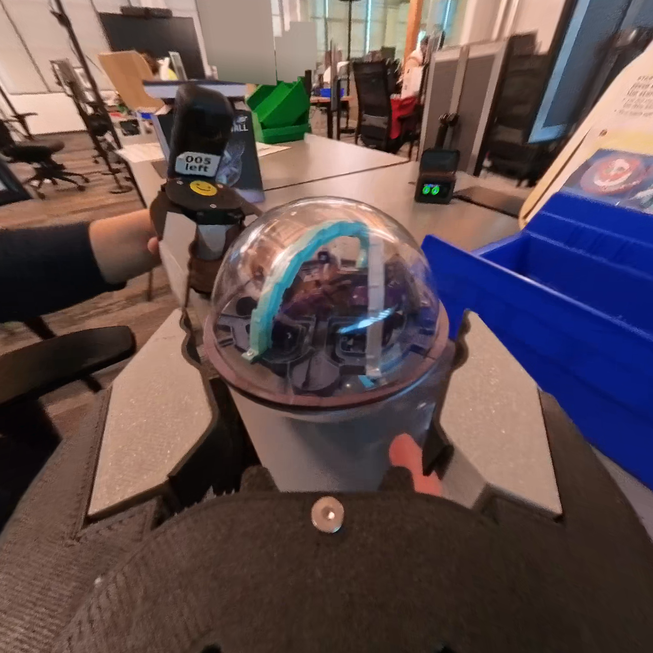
What's the range from the camera to the maze ball at column 325, row 300? Answer in a sentence.
Measured from the camera, the maze ball at column 325, row 300 is 14 cm away.
i need the depth for pixel column 505, row 3
Answer in a sentence.
From the viewpoint of this photo, pixel column 505, row 3 is 497 cm away.
How far into the scene is pixel column 647, row 235, counting from the camera? Answer in a sentence.
From the lens, pixel column 647, row 235 is about 27 cm away.
please estimate depth for pixel column 425, row 452
Answer in a sentence.
The picture puts pixel column 425, row 452 at a depth of 8 cm.
Pixel column 588, row 519 is how far from the camera? Answer in a sentence.
The camera is separated from pixel column 588, row 519 by 5 cm.
How far would I have to move to get from pixel column 1, row 314 to the maze ball at column 325, row 300 in a straight line? Answer in a sentence.
Measured in 3D, the distance from pixel column 1, row 314 to the maze ball at column 325, row 300 is 39 cm.
